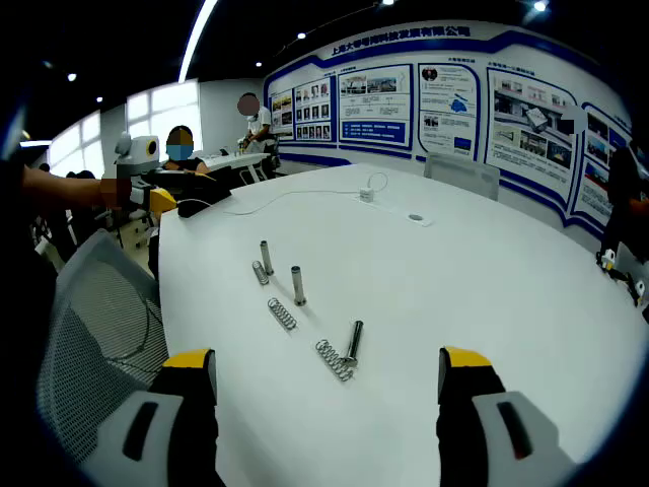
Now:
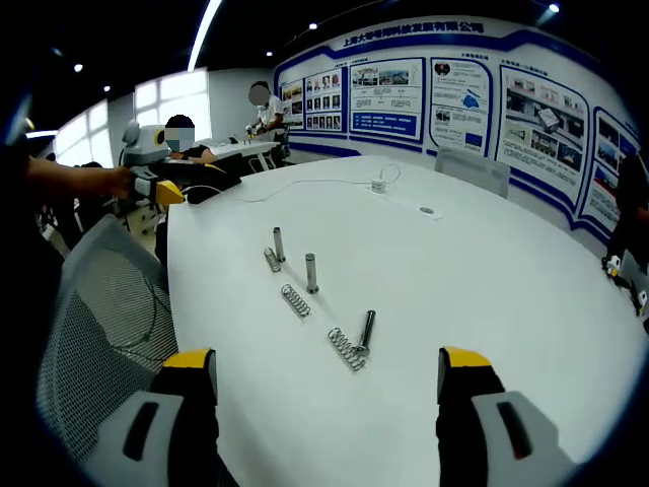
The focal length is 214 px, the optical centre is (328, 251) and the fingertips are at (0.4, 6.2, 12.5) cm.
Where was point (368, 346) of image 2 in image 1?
[356, 357]
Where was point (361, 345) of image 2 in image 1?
[349, 356]
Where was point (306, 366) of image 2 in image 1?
[295, 378]
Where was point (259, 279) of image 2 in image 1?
[247, 291]
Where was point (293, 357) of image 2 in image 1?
[282, 369]
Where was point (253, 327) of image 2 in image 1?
[242, 339]
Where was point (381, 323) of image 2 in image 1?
[369, 332]
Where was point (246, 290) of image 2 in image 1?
[236, 303]
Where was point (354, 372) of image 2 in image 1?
[342, 383]
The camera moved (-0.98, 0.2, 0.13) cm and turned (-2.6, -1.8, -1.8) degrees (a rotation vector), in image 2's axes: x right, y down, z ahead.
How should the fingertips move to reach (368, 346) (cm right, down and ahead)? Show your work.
Same point in image 1: (356, 357)
Lens distortion: small
Corrected for the turn = (356, 357) rotated by (2.6, 1.8, 1.8) degrees = (359, 346)
Parallax in x = 359 - 368 = -9 px, too small to triangulate
Depth ≈ 21.5 cm
Right of the camera ≈ 4.4 cm
Down from the camera ≈ 10.4 cm
Offset = (right, down, depth) - fingertips = (4.4, 10.4, 21.5) - (0.4, 6.2, 12.5) = (4.0, 4.2, 9.0) cm
If I closed now, would that point be between the fingertips? no
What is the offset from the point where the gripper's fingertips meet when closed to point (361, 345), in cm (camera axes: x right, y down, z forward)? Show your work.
Same point in image 1: (349, 356)
Lens distortion: small
Corrected for the turn = (349, 356) rotated by (2.6, 1.8, 1.8) degrees = (352, 345)
Parallax in x = 352 - 361 = -9 px, too small to triangulate
Depth ≈ 20.7 cm
Right of the camera ≈ 3.5 cm
Down from the camera ≈ 9.9 cm
Offset = (right, down, depth) - fingertips = (3.5, 9.9, 20.7) - (0.4, 6.2, 12.5) = (3.1, 3.7, 8.2) cm
If I closed now, would that point be between the fingertips? no
